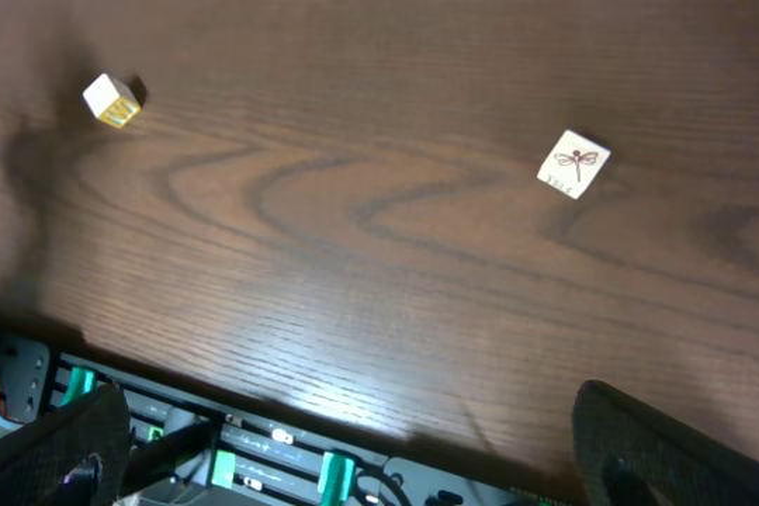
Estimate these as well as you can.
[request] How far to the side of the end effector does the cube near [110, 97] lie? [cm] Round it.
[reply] 21 to the left
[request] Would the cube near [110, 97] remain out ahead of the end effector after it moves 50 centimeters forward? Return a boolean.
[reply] False
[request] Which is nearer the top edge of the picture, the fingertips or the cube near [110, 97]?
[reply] The cube near [110, 97]
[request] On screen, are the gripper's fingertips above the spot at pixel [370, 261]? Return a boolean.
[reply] False
